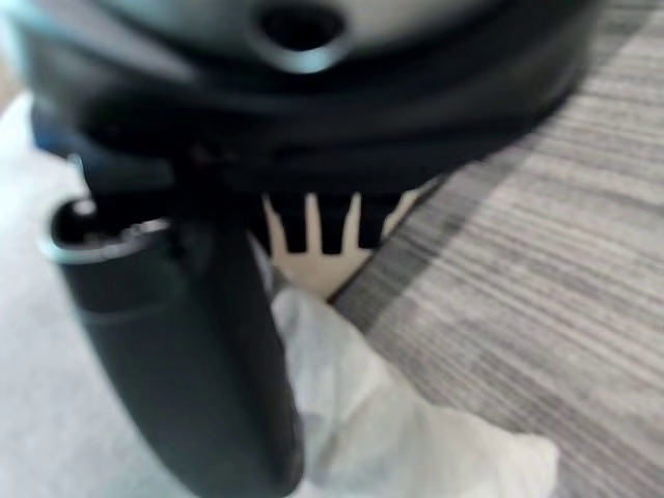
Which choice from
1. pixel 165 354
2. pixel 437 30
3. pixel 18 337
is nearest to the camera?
pixel 437 30

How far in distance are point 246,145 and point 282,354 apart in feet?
0.183

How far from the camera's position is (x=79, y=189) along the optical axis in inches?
4.60

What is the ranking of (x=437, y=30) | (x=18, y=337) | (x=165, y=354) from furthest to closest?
(x=18, y=337)
(x=165, y=354)
(x=437, y=30)

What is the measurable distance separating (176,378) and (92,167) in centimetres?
4.4

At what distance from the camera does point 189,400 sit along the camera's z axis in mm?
71

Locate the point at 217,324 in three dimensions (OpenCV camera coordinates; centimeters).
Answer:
(-2.3, 1.3, 6.3)

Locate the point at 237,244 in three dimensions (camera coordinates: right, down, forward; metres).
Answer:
(-0.020, -0.003, 0.066)

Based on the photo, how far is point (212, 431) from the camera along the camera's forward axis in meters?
0.078

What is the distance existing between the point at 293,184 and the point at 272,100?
1.8 cm

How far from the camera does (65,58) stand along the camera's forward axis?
4.3 cm

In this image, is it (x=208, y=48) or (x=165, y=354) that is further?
(x=165, y=354)

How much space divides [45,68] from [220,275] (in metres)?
0.040

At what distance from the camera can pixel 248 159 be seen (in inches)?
2.21

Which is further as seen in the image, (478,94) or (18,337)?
(18,337)

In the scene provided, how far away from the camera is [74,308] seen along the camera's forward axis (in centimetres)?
5.7

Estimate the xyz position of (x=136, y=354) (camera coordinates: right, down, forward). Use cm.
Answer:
(-3.8, 1.8, 6.1)

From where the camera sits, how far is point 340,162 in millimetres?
57

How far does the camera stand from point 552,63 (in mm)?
47

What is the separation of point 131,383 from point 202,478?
0.043 m

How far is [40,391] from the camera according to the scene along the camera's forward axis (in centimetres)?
9.0

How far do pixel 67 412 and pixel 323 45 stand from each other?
0.116 m

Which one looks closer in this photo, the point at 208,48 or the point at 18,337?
the point at 208,48
